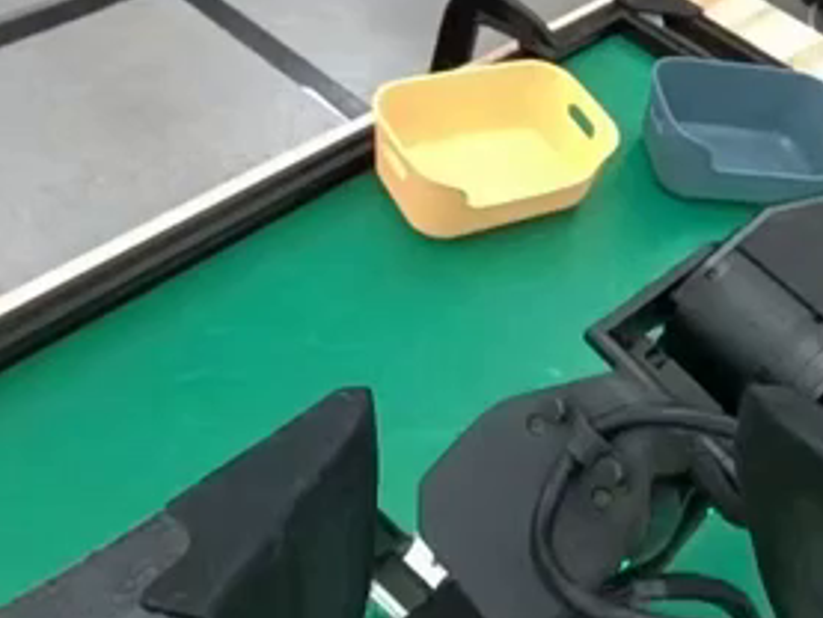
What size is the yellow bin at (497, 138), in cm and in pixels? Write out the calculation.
True span ≈ 17.1 cm
Edge pixels: (377, 167), (614, 123)
Span in the image = √((614 - 377)² + (167 - 123)²) = 241 px
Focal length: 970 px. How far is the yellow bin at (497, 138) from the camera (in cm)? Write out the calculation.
Distance from the camera = focal length · true span / span in the image = 970 · 17.1 / 241 = 68.8 cm
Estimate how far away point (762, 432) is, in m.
0.098
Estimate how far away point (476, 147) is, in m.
0.700
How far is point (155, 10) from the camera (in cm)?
231.1
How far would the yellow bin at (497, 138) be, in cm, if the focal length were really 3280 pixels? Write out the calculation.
Distance from the camera = focal length · true span / span in the image = 3280 · 17.1 / 241 = 232.7 cm
